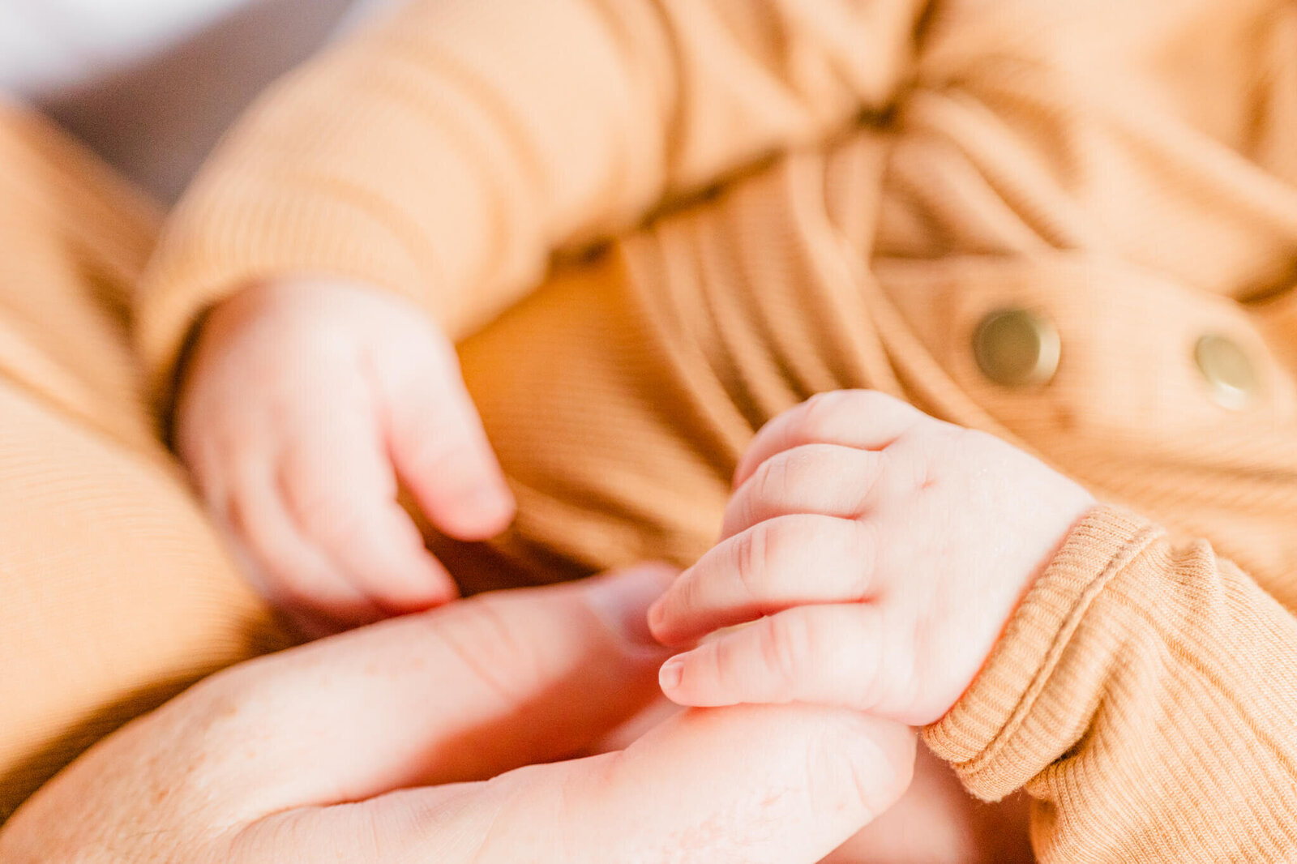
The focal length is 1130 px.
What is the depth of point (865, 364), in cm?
21.3
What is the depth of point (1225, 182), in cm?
20.7
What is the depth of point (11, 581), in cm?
16.9
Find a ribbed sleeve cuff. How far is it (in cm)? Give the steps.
Location: (1030, 662)
Edges: (968, 786), (1119, 509)
Span in the image = √((1119 - 968)² + (786 - 509)²) = 315 px
True span ≈ 4.6 cm
Distance from the camera = focal length × true span / span in the image = 1130 × 4.6 / 315 = 16.5 cm
